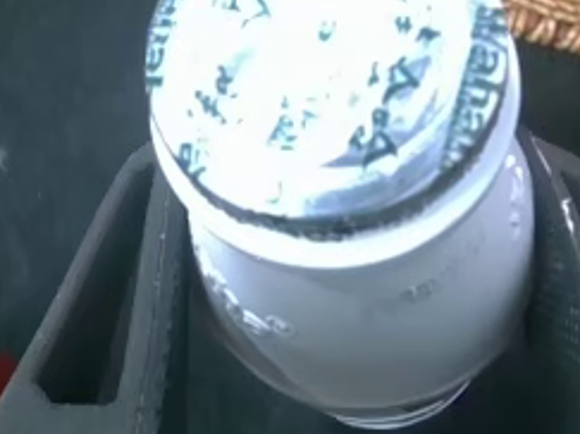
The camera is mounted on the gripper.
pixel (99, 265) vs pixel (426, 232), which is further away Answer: The farther one is pixel (99, 265).
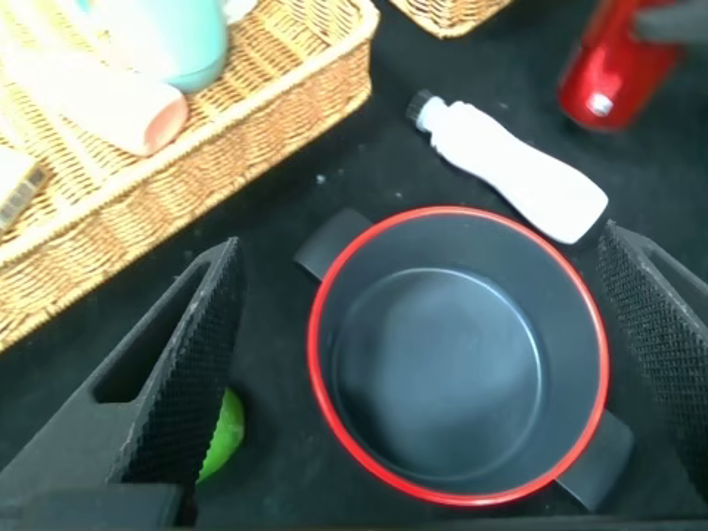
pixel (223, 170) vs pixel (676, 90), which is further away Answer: The farther one is pixel (676, 90).
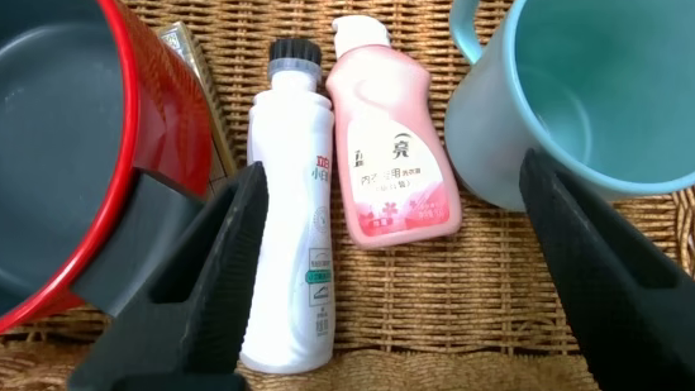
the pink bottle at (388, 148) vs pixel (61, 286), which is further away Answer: The farther one is the pink bottle at (388, 148).
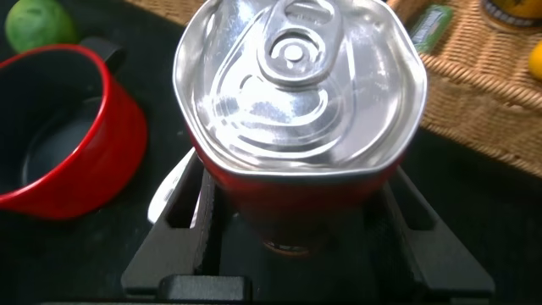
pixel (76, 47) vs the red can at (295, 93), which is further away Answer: The farther one is pixel (76, 47).
